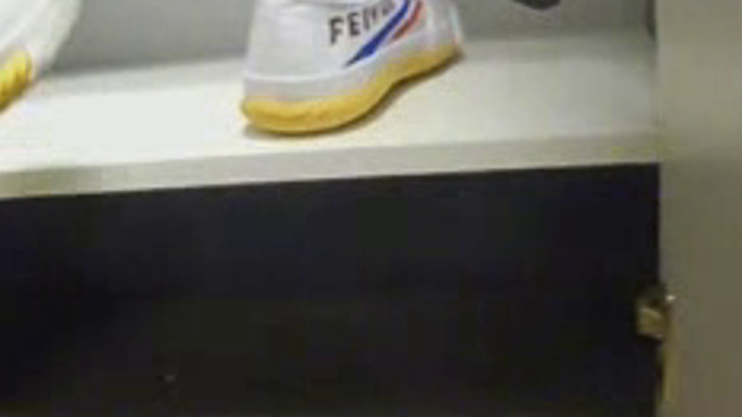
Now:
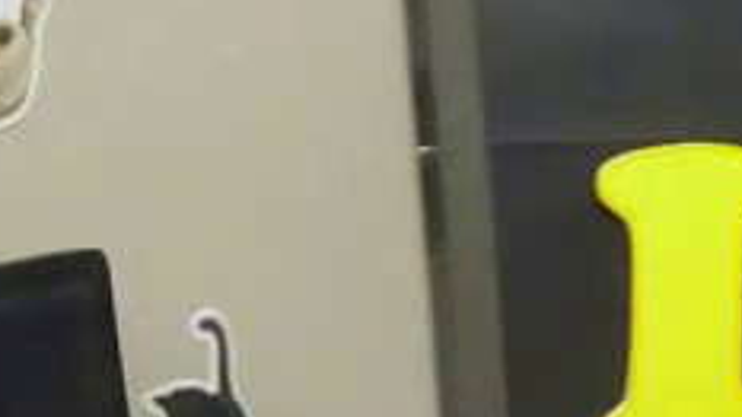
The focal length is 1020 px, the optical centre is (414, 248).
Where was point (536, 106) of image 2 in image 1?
out of view
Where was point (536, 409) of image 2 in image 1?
out of view
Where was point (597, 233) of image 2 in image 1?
out of view
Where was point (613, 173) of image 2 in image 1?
out of view
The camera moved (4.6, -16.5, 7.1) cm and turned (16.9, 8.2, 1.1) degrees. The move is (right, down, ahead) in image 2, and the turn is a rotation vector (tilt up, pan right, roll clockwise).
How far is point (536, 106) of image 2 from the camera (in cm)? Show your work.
Match in image 1: out of view, so can't triangulate
Depth by eye ≈ 84.2 cm
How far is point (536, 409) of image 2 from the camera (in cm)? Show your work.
Match in image 1: out of view, so can't triangulate
Depth by eye ≈ 85.2 cm
